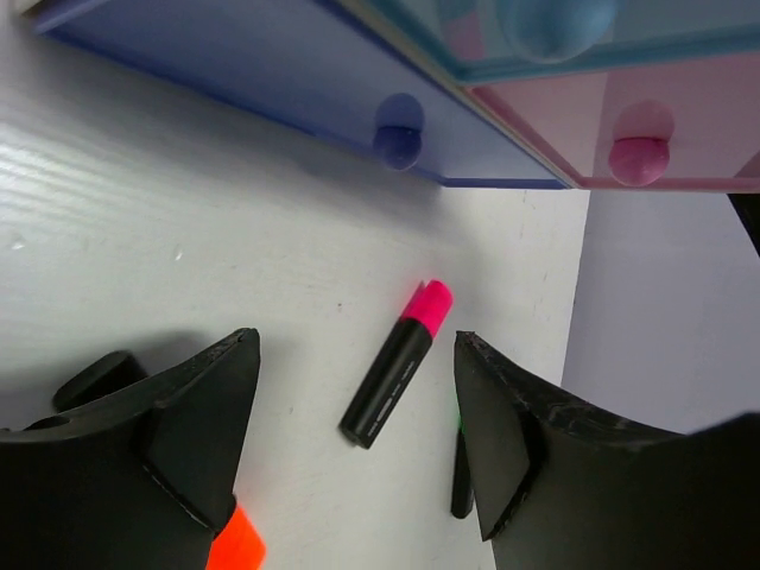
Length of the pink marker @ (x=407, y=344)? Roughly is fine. Approximately 11 cm.
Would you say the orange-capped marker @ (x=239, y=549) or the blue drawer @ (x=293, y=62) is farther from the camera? The orange-capped marker.
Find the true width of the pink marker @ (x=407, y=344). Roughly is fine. Approximately 2 cm.
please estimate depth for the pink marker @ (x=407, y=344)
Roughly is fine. Approximately 26 cm.
